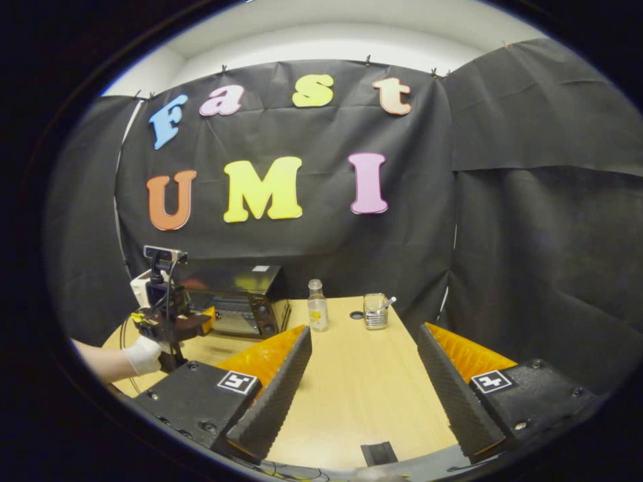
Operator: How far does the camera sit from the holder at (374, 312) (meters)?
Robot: roughly 0.622 meters
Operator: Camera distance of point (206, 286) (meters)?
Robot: roughly 0.587 meters
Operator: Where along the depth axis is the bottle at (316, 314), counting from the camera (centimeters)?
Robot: roughly 62.3 centimeters
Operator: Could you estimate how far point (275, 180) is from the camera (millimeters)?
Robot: roughly 877 millimeters
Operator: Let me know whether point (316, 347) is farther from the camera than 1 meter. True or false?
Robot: false
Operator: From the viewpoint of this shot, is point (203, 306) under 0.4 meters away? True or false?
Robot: false
